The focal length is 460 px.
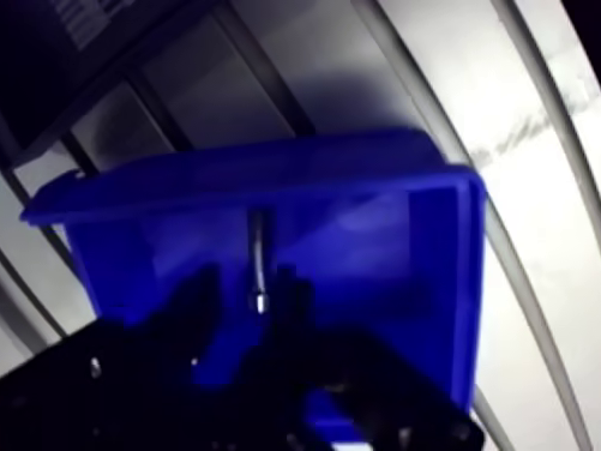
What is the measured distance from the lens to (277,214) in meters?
0.207

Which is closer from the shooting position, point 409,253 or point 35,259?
point 409,253

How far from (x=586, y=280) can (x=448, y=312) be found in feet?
0.346

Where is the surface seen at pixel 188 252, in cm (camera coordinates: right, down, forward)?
(-5.4, 1.3, 22.0)

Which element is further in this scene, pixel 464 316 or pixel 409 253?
pixel 409 253

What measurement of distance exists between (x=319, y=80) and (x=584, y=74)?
115 mm

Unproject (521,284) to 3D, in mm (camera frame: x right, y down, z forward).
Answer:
(110, 29, 210)

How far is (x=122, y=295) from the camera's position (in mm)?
209

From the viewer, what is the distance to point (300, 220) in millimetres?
207

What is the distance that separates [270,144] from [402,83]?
5.9cm

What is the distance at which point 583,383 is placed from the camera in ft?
0.732

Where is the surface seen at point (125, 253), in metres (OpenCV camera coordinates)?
(-0.084, 0.013, 0.208)

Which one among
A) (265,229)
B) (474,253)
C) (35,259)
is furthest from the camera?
(35,259)

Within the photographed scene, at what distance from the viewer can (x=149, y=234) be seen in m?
0.219

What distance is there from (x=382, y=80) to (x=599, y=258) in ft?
0.452

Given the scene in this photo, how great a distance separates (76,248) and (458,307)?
6.15 inches

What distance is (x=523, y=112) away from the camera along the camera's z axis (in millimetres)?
173

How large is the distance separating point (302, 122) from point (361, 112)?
0.026 meters

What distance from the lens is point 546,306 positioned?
20.7 cm

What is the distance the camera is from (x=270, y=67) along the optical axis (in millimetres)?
186

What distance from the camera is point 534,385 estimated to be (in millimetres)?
228

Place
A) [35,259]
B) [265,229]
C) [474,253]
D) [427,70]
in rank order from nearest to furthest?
1. [474,253]
2. [427,70]
3. [265,229]
4. [35,259]

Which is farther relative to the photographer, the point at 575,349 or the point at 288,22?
the point at 575,349
